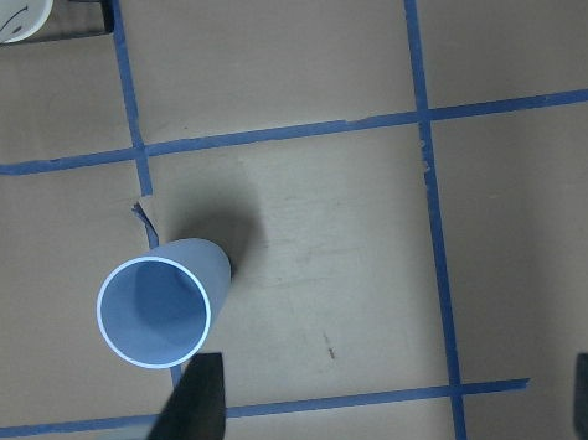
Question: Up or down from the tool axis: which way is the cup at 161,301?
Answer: Down

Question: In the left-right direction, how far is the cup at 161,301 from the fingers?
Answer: Left by 6.6 inches

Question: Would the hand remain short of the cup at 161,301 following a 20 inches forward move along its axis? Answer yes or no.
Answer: No

